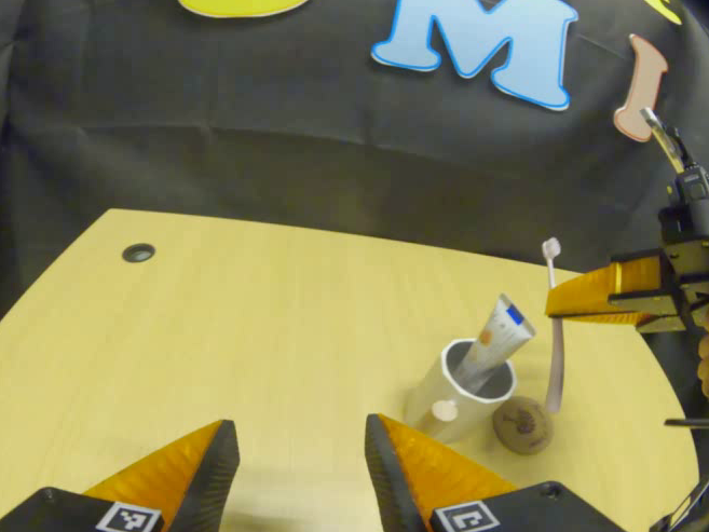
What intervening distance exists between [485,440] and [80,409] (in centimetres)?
44.4

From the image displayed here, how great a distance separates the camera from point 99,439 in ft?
0.717

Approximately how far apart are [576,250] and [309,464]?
83.5cm

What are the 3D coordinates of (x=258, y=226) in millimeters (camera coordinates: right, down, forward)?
(-185, -90, 648)

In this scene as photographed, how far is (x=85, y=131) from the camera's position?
0.547m

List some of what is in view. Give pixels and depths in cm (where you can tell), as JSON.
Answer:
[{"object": "toothpaste tube", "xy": [496, 339], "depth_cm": 28.2}, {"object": "round brown coaster", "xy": [523, 424], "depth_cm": 35.2}, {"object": "wooden desktop", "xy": [218, 339], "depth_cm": 38.0}, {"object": "white cup", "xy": [458, 390], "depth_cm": 28.0}, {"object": "pale toothbrush", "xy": [557, 328]}]

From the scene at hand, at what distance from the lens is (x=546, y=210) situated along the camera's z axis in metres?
0.710

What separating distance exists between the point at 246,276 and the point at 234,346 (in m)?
0.156

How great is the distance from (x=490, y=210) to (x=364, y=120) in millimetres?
342

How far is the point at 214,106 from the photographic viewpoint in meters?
0.570

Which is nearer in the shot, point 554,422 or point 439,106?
point 554,422

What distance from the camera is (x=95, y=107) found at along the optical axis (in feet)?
1.717

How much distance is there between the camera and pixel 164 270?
463mm

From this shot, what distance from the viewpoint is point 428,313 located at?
0.526 meters

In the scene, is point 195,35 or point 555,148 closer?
point 195,35

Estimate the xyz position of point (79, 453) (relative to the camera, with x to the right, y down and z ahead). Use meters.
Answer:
(-0.247, 0.198, 0.196)

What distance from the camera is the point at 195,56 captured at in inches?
20.05

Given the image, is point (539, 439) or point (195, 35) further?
point (195, 35)
